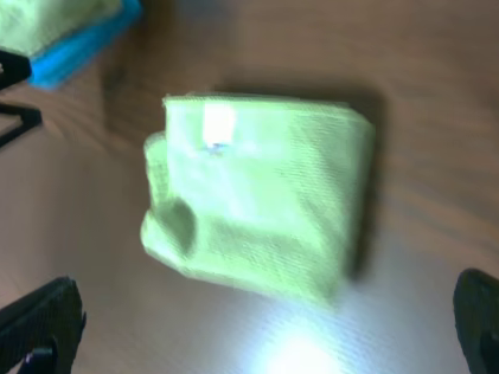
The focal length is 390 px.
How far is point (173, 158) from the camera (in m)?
0.276
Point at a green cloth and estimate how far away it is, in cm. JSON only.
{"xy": [257, 161], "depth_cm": 23.4}
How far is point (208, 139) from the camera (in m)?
0.256
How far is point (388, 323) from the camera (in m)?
0.222
